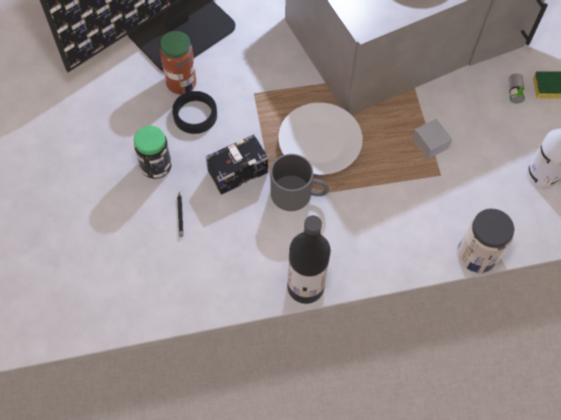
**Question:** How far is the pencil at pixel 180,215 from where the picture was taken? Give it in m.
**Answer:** 1.70

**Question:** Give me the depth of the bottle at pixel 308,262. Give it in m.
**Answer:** 1.45

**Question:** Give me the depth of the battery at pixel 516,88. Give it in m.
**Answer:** 1.83

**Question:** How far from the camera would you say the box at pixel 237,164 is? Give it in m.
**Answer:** 1.69

